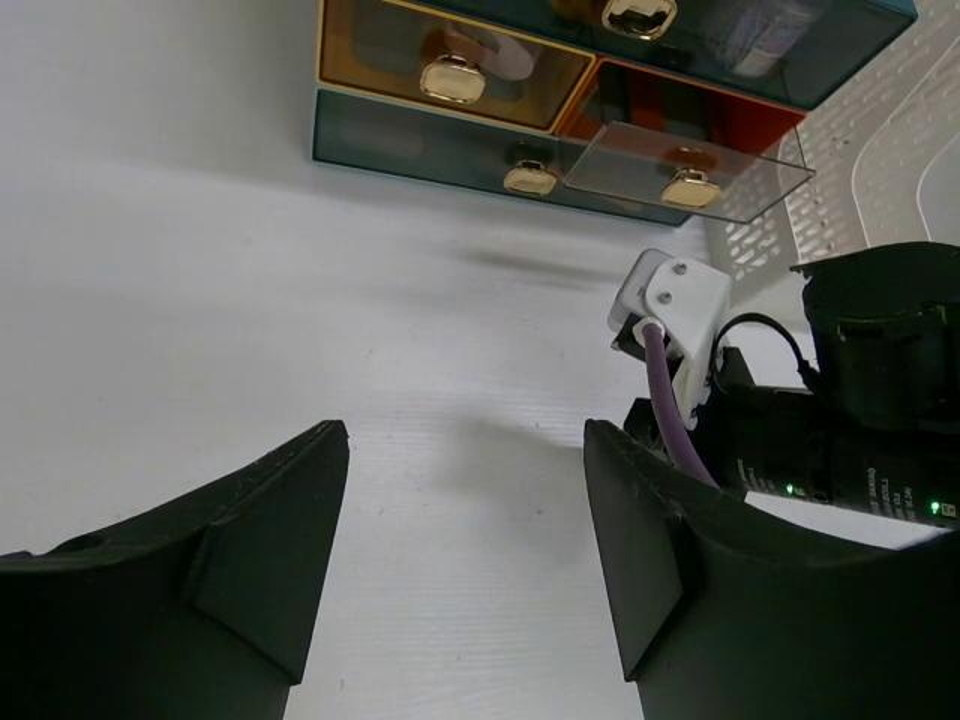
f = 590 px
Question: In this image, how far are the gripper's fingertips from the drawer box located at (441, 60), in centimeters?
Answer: 28.2

